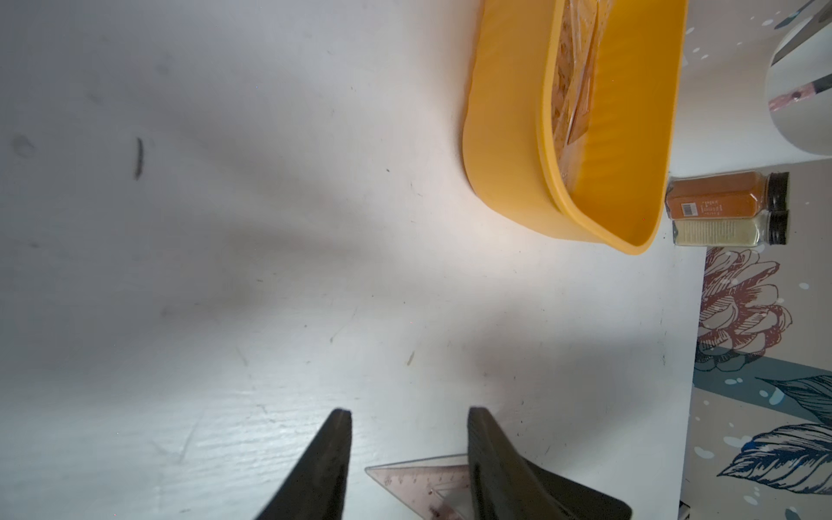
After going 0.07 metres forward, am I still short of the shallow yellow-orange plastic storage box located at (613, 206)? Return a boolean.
true
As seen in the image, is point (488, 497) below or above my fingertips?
below
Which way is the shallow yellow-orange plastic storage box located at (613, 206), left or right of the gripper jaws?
right
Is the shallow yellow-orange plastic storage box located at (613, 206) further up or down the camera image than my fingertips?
up
